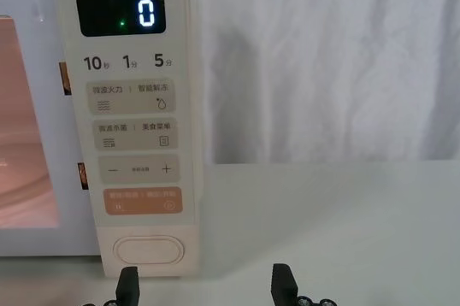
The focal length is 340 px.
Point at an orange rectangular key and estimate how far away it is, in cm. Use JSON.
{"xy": [141, 203], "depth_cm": 25.5}
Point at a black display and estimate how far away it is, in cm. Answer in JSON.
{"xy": [121, 14], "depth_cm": 20.1}
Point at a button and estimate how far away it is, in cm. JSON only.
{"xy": [150, 250], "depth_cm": 27.3}
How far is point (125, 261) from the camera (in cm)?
27.8
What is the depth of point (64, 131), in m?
0.234
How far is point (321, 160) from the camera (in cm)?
59.7
